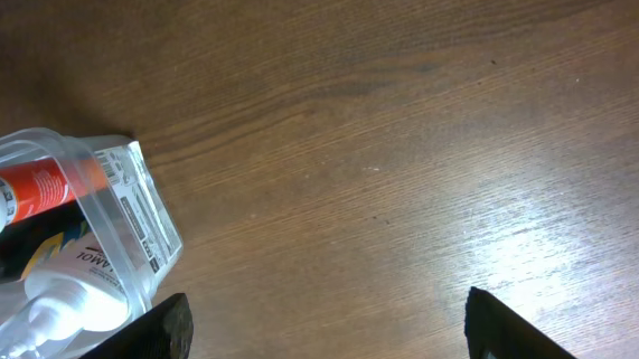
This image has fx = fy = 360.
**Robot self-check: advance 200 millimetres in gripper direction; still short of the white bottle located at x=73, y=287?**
no

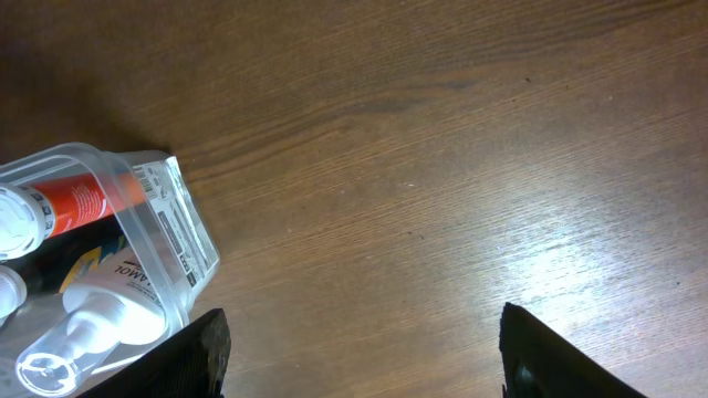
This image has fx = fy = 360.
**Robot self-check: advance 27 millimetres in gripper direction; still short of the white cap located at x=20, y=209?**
yes

